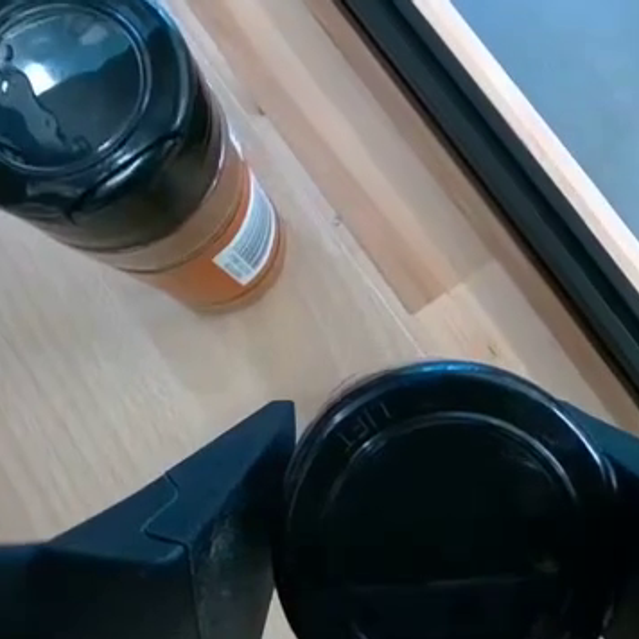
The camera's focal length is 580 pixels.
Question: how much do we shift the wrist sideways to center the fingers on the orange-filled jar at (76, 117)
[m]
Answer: left by 0.058

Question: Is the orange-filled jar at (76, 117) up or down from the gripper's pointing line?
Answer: up

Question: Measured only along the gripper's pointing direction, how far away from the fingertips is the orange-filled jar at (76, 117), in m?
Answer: 0.006

